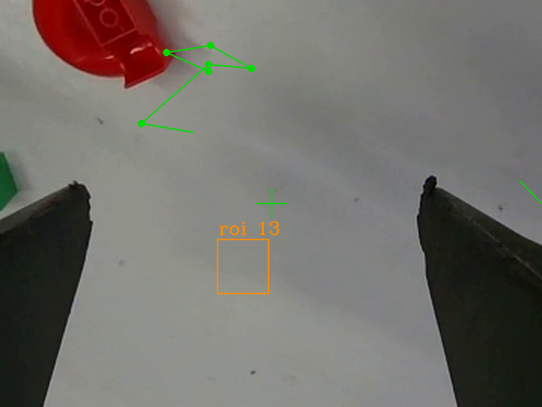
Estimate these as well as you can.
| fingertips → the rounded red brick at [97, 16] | 9.1cm |
